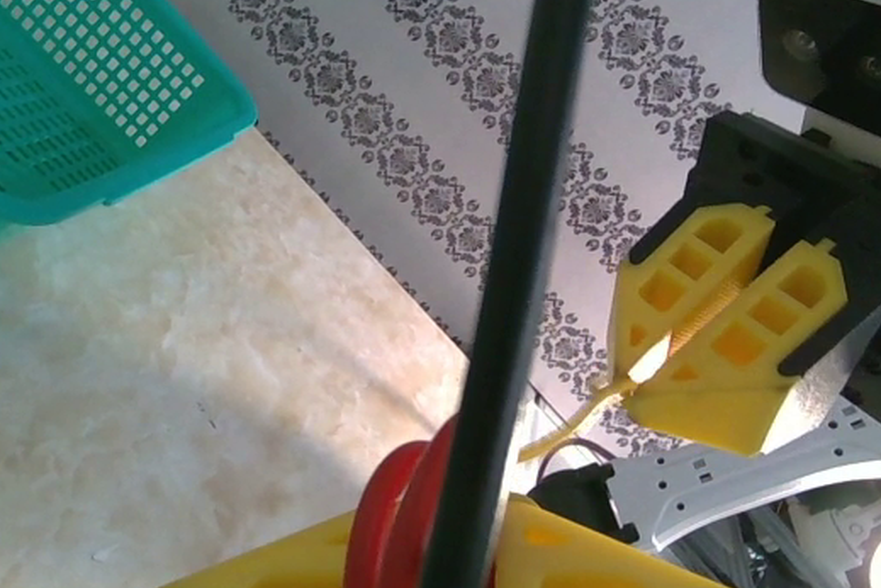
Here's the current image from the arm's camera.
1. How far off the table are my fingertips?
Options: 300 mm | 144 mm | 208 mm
300 mm
